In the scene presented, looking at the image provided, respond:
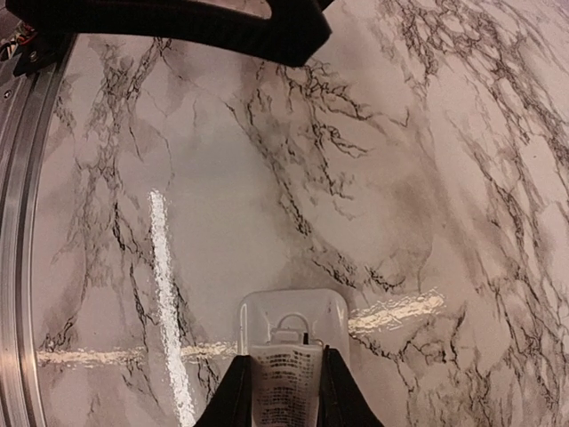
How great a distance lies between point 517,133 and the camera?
0.578 ft

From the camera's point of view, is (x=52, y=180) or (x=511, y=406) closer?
(x=511, y=406)

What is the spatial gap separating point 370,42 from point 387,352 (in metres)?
0.21

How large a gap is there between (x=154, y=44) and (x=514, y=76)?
31.5cm

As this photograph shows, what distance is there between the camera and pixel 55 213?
0.17 metres

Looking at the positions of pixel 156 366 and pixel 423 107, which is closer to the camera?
pixel 156 366

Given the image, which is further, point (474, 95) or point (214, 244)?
point (474, 95)

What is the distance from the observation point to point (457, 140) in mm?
174

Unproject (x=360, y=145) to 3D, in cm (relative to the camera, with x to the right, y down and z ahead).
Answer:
(4.9, -3.9, 17.4)

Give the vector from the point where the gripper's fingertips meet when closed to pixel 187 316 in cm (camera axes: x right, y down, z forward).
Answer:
(-4.8, 0.1, 4.9)

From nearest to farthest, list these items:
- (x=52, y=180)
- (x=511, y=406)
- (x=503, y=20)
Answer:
(x=511, y=406) → (x=52, y=180) → (x=503, y=20)

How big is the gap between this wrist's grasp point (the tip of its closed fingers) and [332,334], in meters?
0.03

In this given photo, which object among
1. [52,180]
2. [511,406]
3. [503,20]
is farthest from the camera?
[503,20]

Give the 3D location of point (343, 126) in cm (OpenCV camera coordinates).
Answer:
(4.0, -5.1, 17.9)

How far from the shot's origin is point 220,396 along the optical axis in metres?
0.07

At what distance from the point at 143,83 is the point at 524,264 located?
0.29 meters

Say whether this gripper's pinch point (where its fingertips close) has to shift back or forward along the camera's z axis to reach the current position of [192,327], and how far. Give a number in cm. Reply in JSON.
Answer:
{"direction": "forward", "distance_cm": 4.7}

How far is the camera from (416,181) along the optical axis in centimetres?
16.5

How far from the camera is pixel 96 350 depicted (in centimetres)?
13.6

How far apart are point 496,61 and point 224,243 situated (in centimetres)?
27.4

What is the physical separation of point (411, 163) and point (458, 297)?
0.268ft

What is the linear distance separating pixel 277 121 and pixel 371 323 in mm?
126

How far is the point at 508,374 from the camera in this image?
12.2 cm

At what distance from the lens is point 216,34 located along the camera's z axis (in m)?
0.07

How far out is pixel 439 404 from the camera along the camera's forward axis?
0.397 feet

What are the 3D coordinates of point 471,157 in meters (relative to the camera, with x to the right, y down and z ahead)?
(0.126, -0.035, 0.170)

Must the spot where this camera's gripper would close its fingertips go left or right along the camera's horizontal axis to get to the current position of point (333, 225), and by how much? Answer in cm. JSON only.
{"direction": "right", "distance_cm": 2.7}
